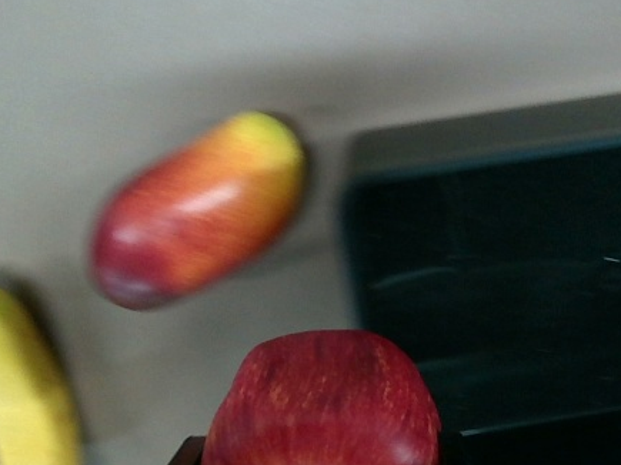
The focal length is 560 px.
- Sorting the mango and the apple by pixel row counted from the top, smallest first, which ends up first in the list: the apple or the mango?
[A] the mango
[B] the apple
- [A] the mango
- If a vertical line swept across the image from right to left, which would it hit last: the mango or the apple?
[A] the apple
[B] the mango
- [B] the mango
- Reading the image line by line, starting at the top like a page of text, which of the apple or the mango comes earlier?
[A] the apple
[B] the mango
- [B] the mango
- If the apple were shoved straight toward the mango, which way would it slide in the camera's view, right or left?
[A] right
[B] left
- [B] left
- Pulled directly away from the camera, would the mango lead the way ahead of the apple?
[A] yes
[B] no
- [A] yes
